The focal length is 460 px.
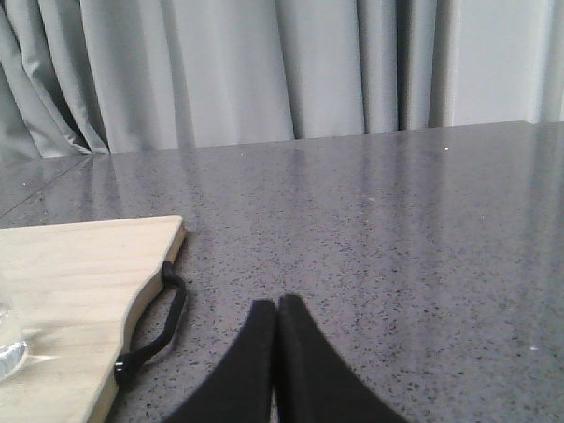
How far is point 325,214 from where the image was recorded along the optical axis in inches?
17.11

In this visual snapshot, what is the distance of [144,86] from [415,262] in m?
0.54

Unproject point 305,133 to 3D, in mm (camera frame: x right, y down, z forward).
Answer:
(38, -124, 727)

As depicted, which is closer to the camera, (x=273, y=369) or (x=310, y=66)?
(x=273, y=369)

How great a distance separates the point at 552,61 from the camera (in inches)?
26.25

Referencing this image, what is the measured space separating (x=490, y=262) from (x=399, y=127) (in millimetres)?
445

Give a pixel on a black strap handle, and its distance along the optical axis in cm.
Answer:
[174, 315], 28.0 cm

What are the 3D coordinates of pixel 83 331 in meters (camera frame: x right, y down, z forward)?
(-0.111, 0.067, 0.259)

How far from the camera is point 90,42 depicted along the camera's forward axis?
0.65 m

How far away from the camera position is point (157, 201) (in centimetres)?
50.5

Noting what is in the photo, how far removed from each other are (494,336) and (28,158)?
72.0 cm

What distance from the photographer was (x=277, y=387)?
96mm

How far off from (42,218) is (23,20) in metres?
0.32

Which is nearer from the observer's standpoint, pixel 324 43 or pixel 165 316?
pixel 165 316

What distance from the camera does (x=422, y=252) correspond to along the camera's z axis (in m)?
0.35

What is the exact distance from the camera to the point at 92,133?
2.324 feet

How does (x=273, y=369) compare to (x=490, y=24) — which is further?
(x=490, y=24)

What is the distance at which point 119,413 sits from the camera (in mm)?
226
